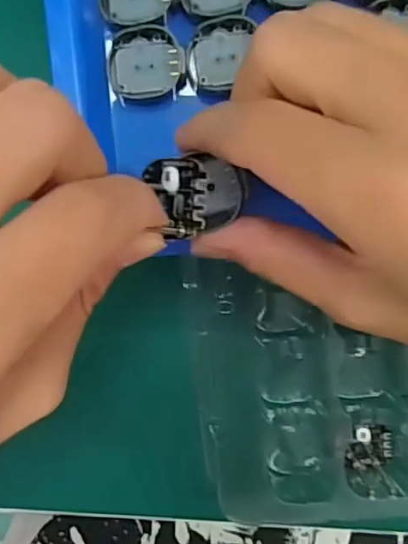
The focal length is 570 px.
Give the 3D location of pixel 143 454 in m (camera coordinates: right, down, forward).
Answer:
(-0.027, 0.079, 0.243)

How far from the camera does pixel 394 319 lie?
0.154m

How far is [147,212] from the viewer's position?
0.133 m

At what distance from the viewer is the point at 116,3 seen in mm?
209

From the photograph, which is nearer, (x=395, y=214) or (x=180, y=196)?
(x=395, y=214)

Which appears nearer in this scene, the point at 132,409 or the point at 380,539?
the point at 132,409

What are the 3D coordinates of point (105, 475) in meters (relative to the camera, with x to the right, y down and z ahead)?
(-0.042, 0.087, 0.237)

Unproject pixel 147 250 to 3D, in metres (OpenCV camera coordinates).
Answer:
(-0.015, -0.005, 0.145)

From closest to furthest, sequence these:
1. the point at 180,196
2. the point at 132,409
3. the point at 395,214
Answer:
the point at 395,214, the point at 180,196, the point at 132,409

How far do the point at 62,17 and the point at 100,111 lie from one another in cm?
3.4

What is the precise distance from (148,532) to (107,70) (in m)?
0.241

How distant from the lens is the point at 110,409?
0.797 feet

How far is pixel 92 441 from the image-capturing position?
238 mm

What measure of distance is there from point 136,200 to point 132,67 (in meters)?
0.102

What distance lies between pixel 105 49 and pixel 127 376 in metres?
0.134

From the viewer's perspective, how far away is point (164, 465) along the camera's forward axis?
244 mm

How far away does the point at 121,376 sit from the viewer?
0.246 metres

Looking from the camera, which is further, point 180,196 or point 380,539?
point 380,539

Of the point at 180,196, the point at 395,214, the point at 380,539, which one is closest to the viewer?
the point at 395,214

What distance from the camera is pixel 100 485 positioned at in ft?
0.771

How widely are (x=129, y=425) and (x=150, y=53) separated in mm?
152

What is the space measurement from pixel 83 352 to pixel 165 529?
0.135 meters

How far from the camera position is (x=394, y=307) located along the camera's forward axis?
15.2 cm
